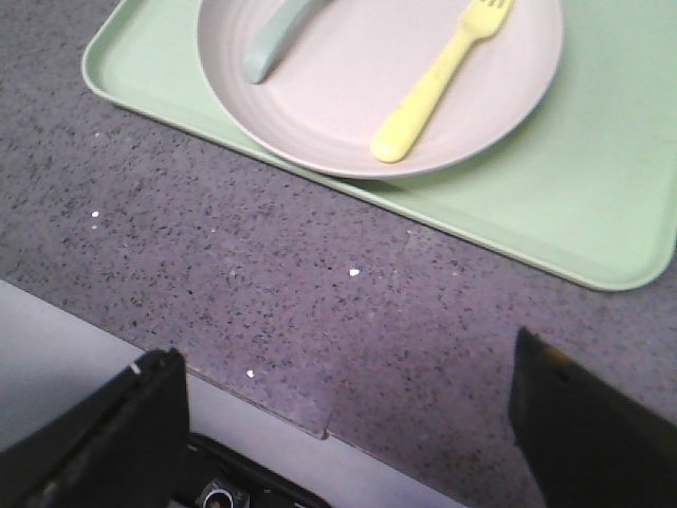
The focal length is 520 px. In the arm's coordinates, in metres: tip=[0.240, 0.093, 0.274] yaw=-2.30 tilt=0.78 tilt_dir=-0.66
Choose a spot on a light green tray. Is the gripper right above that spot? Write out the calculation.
Light green tray: pixel (572, 196)
Spot straight below the gripper: (372, 435)
Gap right in the image ≈ 0.122 m
Gap up in the image ≈ 0.128 m
Image right, in the arm's axes = (cos(yaw), sin(yaw)) = (cos(-2.30), sin(-2.30)) = (-0.666, -0.746)
Image up, in the arm's axes = (-sin(yaw), cos(yaw)) = (0.746, -0.666)
Move = gap right × image right + gap up × image up = 0.122 × (-0.666, -0.746) + 0.128 × (0.746, -0.666) = (0.014, -0.176) m
Goal = tip + move = (0.240, 0.093) + (0.014, -0.176) = (0.254, -0.083) m
Length of the move = √(0.014² + (-0.176)²) = 0.177 m
Lined up (within 0.02 m)? 0.177 ≥ 0.02, so no
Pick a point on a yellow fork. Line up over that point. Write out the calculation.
Yellow fork: pixel (482, 16)
Spot straight below the gripper: (372, 435)
Gap right in the image ≈ 0.085 m
Gap up in the image ≈ 0.260 m
Image right, in the arm's axes = (cos(yaw), sin(yaw)) = (cos(-2.30), sin(-2.30)) = (-0.666, -0.746)
Image up, in the arm's axes = (-sin(yaw), cos(yaw)) = (0.746, -0.666)
Move = gap right × image right + gap up × image up = 0.085 × (-0.666, -0.746) + 0.260 × (0.746, -0.666) = (0.137, -0.237) m
Goal = tip + move = (0.240, 0.093) + (0.137, -0.237) = (0.377, -0.144) m
Length of the move = √(0.137² + (-0.237)²) = 0.274 m
Already lined up (within 0.02 m)? 0.274 ≥ 0.02, so no
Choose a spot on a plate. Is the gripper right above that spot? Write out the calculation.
Plate: pixel (355, 58)
Spot straight below the gripper: (372, 435)
Gap right in the image ≈ -0.001 m
Gap up in the image ≈ 0.237 m
Image right, in the arm's axes = (cos(yaw), sin(yaw)) = (cos(-2.30), sin(-2.30)) = (-0.666, -0.746)
Image up, in the arm's axes = (-sin(yaw), cos(yaw)) = (0.746, -0.666)
Move = gap right × image right + gap up × image up = -0.001 × (-0.666, -0.746) + 0.237 × (0.746, -0.666) = (0.177, -0.157) m
Goal = tip + move = (0.240, 0.093) + (0.177, -0.157) = (0.417, -0.064) m
Length of the move = √(0.177² + (-0.157)²) = 0.237 m
Lined up (within 0.02 m)? 0.237 ≥ 0.02, so no
